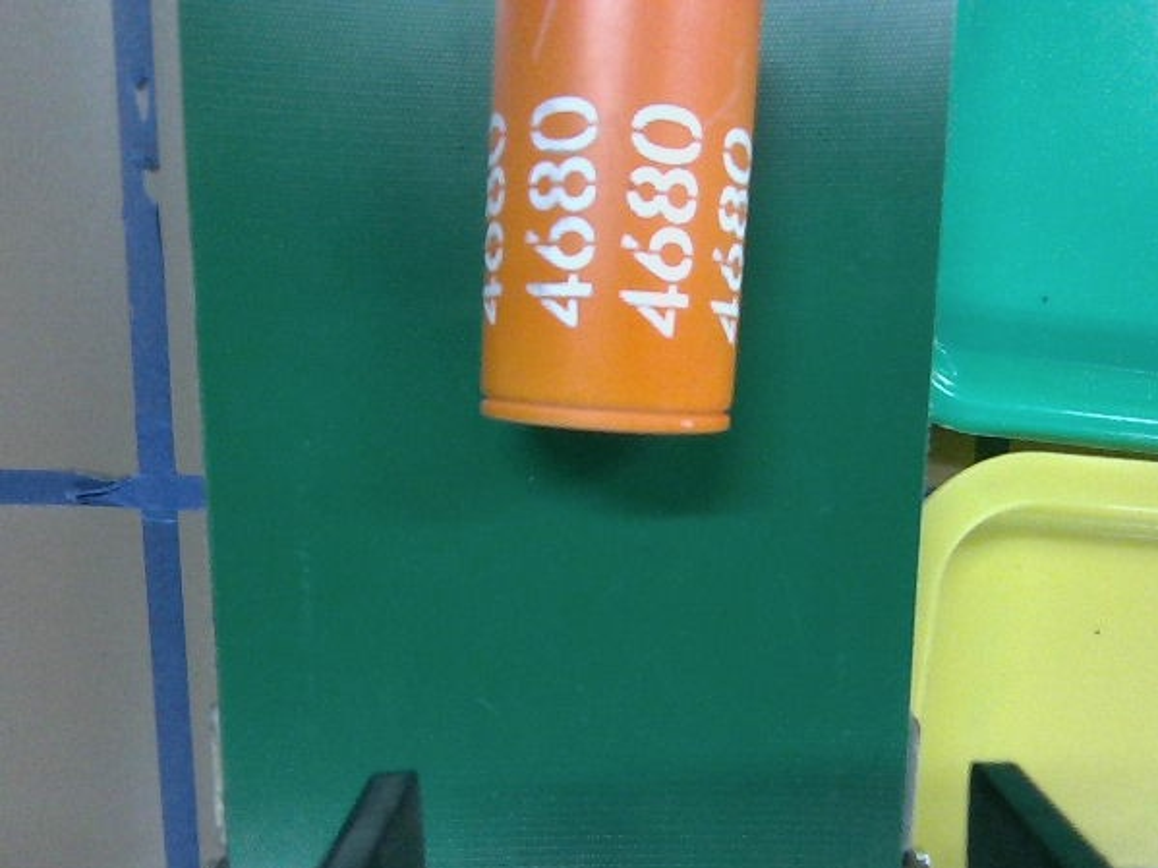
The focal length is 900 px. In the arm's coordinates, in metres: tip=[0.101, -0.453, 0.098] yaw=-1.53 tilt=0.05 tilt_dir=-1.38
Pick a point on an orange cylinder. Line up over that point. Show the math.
Orange cylinder: at (625, 97)
Where the gripper would land: (669, 715)
Error right in the image ≈ -0.009 m
Error up in the image ≈ 0.115 m
Image right, in the arm's axes = (cos(yaw), sin(yaw)) = (cos(-1.53), sin(-1.53)) = (0.041, -0.999)
Image up, in the arm's axes = (-sin(yaw), cos(yaw)) = (0.999, 0.041)
Move = error right × image right + error up × image up = -0.009 × (0.041, -0.999) + 0.115 × (0.999, 0.041) = (0.115, 0.014) m
Target = tip + move = (0.101, -0.453) + (0.115, 0.014) = (0.216, -0.439) m
Length of the move = √(0.115² + 0.014²) = 0.116 m
Already lined up (within 0.02 m)? 0.116 ≥ 0.02, so no
